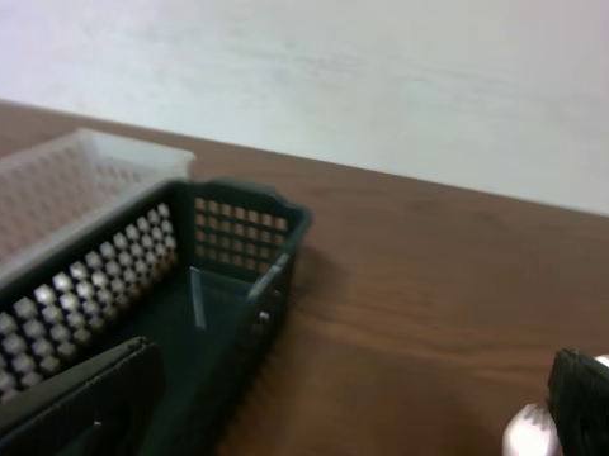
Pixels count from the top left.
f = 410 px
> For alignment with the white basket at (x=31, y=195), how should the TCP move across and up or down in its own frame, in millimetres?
To line the gripper up with the white basket at (x=31, y=195) in its own frame, it should move 273 millimetres to the left and 48 millimetres down.
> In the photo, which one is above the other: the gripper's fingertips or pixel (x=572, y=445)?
In the photo, the gripper's fingertips are above pixel (x=572, y=445).
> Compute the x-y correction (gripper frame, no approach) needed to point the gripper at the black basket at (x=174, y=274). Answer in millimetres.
The alignment correction needed for the black basket at (x=174, y=274) in the gripper's own frame is 156 millimetres to the left and 114 millimetres down.
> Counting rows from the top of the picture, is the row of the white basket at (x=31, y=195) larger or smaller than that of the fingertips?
The row number is smaller for the white basket at (x=31, y=195).
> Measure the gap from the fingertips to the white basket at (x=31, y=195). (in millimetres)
The white basket at (x=31, y=195) lies roughly 373 millimetres from the fingertips.
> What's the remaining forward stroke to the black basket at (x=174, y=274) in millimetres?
The approach-axis offset between the TCP and the black basket at (x=174, y=274) is 233 millimetres.
